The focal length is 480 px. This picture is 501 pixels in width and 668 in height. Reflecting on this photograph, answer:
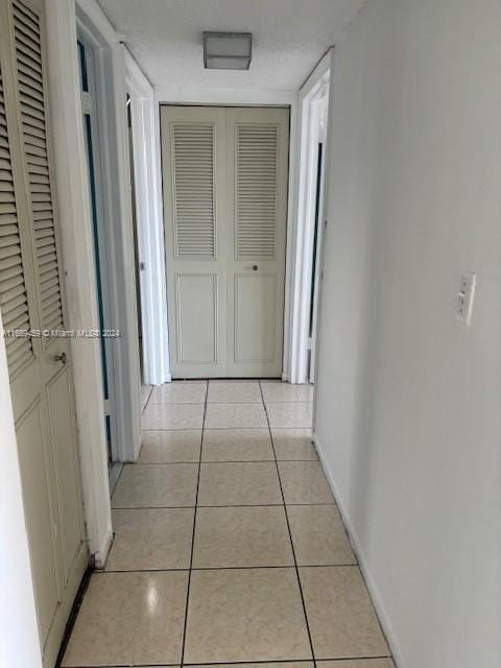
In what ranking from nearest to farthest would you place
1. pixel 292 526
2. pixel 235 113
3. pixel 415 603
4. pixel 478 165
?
pixel 478 165 → pixel 415 603 → pixel 292 526 → pixel 235 113

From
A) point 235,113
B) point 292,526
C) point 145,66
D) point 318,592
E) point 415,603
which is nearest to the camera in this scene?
point 415,603

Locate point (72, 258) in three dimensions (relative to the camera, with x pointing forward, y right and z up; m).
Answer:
(1.69, -0.63, 0.27)

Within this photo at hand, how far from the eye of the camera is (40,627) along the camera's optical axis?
142 cm

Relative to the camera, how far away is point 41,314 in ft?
4.83

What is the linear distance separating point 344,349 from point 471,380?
1171mm

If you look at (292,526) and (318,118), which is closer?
(292,526)

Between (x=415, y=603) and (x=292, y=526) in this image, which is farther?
(x=292, y=526)

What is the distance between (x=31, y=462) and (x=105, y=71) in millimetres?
1888

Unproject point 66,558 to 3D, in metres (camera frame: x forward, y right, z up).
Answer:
(1.68, -0.65, -0.79)

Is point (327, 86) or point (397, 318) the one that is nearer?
point (397, 318)

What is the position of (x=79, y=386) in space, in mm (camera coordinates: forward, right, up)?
(1803, -646, -199)

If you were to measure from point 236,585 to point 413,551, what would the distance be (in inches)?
30.9

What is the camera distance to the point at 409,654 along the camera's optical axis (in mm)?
1462

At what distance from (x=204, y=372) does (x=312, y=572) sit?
2338mm

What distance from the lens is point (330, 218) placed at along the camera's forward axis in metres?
2.58

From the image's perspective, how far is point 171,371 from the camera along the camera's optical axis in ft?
13.4

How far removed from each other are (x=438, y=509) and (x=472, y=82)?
3.49 ft

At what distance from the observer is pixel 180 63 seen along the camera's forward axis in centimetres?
287

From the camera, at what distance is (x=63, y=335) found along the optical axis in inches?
65.6

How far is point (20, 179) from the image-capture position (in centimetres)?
133

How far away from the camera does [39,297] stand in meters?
1.46

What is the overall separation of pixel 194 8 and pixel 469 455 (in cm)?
207
